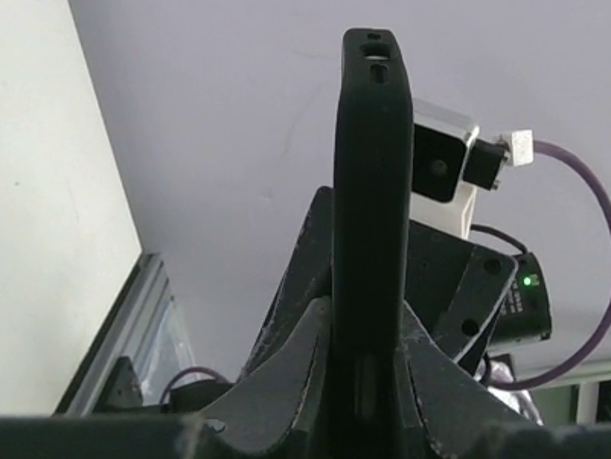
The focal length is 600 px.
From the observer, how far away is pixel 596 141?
746 millimetres

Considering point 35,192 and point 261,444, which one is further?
point 35,192

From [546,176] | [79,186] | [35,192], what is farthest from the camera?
[546,176]

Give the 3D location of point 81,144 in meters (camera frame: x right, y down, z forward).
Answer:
(-0.222, -0.085, 0.625)

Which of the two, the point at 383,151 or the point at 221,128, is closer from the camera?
the point at 383,151

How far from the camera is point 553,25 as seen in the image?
0.689 meters

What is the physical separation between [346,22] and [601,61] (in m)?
0.316

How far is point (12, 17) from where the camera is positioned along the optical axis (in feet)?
1.705

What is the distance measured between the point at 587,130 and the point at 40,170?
0.629m

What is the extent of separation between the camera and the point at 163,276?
84.6 centimetres

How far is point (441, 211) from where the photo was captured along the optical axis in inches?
11.48

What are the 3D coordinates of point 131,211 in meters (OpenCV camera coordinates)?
(-0.227, -0.024, 0.820)

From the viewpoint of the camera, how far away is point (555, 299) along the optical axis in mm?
859

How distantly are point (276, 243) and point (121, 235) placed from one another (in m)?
0.217

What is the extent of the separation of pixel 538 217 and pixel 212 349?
1.709ft

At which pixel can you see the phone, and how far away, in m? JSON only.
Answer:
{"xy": [375, 171], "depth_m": 0.090}

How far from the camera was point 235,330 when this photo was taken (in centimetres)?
91.2

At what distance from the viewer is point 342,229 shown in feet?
0.311
